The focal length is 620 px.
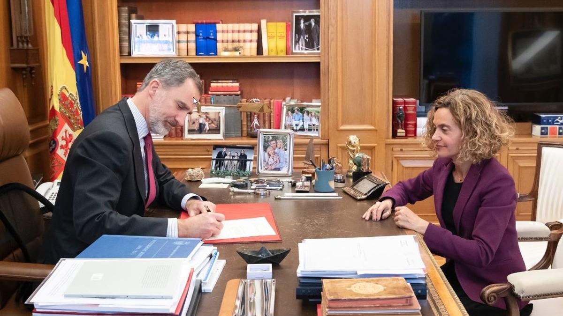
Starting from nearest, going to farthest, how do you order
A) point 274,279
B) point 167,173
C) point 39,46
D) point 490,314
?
point 274,279 < point 490,314 < point 167,173 < point 39,46

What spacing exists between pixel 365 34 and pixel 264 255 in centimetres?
301

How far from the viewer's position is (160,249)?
64.7 inches

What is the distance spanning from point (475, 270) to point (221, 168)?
1.35m

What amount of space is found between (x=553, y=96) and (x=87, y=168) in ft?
12.9

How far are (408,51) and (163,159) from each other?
208 cm

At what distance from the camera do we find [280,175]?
2.98m

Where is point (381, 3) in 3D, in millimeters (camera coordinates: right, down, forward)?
(708, -1091, 4391)

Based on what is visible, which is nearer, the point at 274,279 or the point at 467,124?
the point at 274,279

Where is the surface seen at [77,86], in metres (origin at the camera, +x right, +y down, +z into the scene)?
(-1.33, -0.47, 4.04)

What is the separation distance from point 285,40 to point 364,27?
593mm

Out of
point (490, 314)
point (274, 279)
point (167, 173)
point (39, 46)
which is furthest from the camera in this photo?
point (39, 46)

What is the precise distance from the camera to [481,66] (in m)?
4.78

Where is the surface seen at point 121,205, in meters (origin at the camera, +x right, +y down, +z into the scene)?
(-0.55, 0.16, 2.13)

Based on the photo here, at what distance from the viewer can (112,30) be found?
4.48 m

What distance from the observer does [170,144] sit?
15.0ft

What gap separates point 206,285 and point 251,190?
43.8 inches

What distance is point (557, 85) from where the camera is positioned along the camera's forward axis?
4762 millimetres

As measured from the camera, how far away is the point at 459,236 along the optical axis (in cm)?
226

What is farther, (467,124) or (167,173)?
(167,173)

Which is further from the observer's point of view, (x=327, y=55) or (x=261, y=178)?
(x=327, y=55)

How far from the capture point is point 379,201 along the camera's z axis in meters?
2.36

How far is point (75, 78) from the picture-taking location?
398cm
